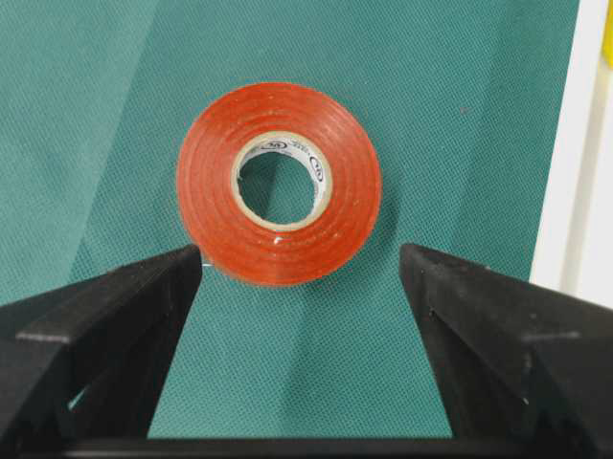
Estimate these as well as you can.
how far away is pixel 159,187 from the camera in this shot
(in inches) Answer: ~9.2 inches
How distant is pixel 467,105 from pixel 63,353 in inches? Answer: ~8.5 inches
which one closer to camera, pixel 63,353 or pixel 45,41? Answer: pixel 63,353
